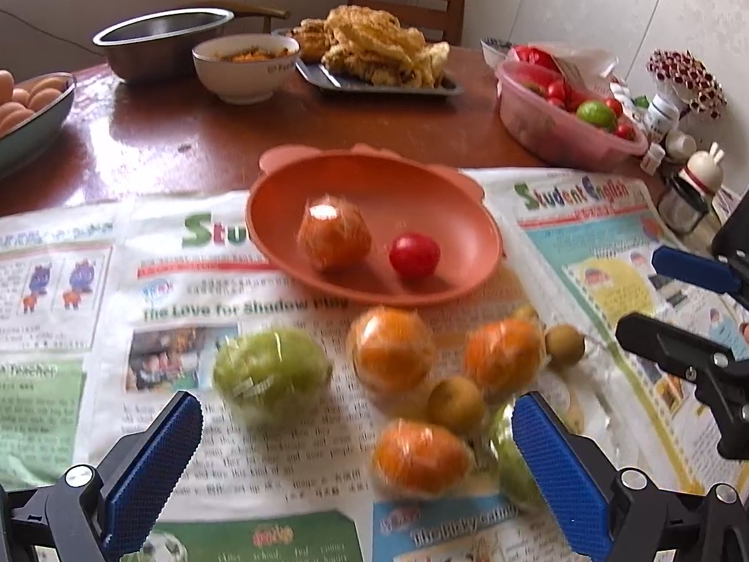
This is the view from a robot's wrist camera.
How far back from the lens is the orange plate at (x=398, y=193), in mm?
Roughly 272mm from the viewpoint.
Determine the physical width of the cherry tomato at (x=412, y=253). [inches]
It's about 1.2in across.
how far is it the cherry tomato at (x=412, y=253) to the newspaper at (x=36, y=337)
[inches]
~8.9in
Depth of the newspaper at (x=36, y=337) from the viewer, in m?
I'd estimate 0.165m.
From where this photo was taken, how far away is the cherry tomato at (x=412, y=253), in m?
0.215m or so.
